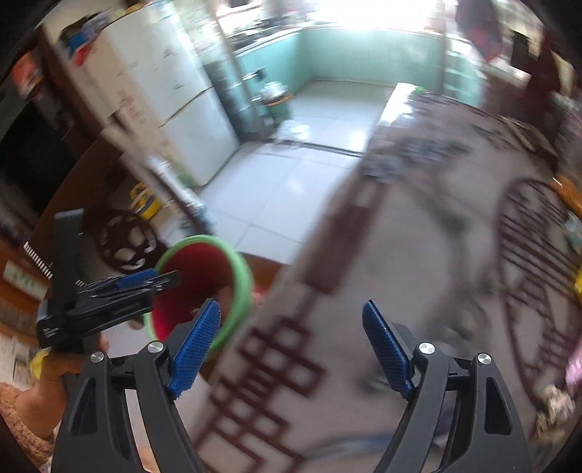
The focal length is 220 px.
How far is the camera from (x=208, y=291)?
529mm

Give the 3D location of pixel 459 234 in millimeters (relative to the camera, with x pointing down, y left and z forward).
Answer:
(-13, -216, 228)

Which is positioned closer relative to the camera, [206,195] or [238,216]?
[238,216]

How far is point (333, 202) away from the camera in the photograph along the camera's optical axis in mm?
303

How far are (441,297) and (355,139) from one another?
1.549 m

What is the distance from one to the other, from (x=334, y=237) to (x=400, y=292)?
0.339 ft

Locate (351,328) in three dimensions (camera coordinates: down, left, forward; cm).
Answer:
(8.5, -6.1, 21.3)

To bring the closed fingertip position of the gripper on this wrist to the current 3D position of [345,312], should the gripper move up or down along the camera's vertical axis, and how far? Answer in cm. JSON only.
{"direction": "down", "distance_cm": 3.4}

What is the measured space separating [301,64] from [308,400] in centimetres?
281.6

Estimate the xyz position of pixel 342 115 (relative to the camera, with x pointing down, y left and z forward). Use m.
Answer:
(-1.130, -0.439, 1.676)

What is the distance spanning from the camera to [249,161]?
160.4 centimetres

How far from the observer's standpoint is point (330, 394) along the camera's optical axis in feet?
0.603

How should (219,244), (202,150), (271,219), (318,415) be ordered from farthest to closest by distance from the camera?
1. (202,150)
2. (271,219)
3. (219,244)
4. (318,415)

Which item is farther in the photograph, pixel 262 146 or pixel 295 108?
pixel 295 108

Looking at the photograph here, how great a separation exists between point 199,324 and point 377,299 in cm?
18.6

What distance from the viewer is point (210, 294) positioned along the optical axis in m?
0.536

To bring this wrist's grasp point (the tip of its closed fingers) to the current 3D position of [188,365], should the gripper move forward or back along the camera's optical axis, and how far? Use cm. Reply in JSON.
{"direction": "back", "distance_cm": 5.6}

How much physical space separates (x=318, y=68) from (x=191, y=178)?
6.618ft

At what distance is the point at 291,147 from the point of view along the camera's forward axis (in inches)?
61.76

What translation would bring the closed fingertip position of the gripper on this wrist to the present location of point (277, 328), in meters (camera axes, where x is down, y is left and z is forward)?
(0.054, 0.016, 0.102)

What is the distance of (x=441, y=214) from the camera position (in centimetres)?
24.7

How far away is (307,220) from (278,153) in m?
0.685

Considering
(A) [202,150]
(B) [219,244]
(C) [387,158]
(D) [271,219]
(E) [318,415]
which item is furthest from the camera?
(A) [202,150]

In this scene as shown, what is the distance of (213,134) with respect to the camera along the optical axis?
1.453m

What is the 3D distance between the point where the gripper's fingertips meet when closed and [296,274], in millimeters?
132

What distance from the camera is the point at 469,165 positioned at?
0.274 meters
